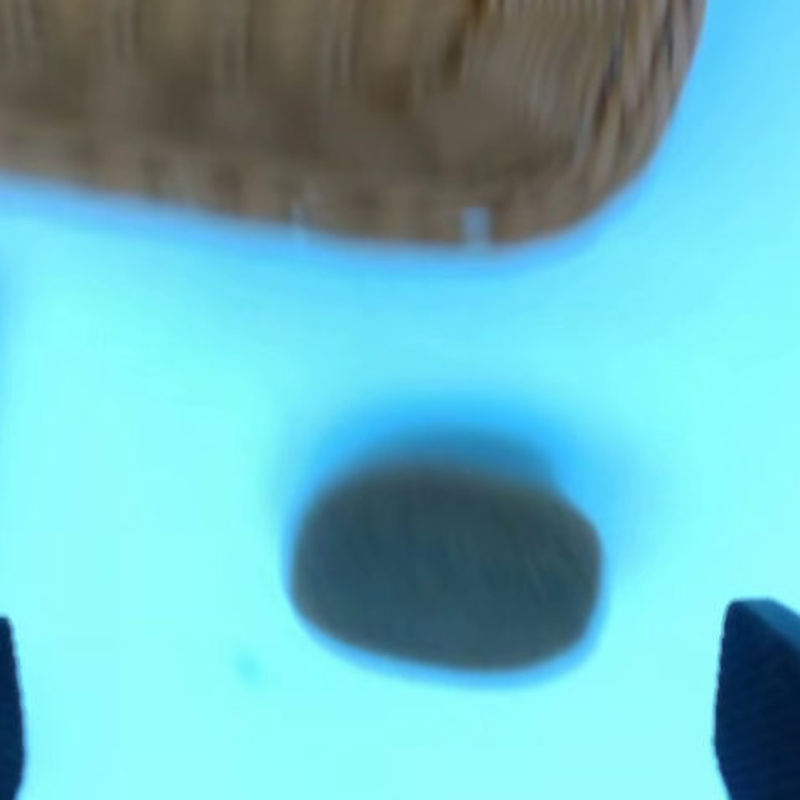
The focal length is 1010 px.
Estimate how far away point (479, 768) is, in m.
0.30
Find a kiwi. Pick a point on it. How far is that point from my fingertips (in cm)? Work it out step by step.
Where the fingertips would meet: pixel (372, 663), depth: about 12.0 cm
Kiwi: pixel (464, 568), depth: about 24.9 cm
Forward = object depth - fingertip depth = 24.9 - 12.0 = 12.9 cm
Right of the fingertips: about 2.8 cm
Down from the fingertips: about 1.0 cm
Total distance = sqrt(forward^2 + right^2 + down^2) = sqrt(12.9^2 + 2.8^2 + 1.0^2) = 13.2 cm
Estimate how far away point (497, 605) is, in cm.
25.0
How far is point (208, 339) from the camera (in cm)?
26.8
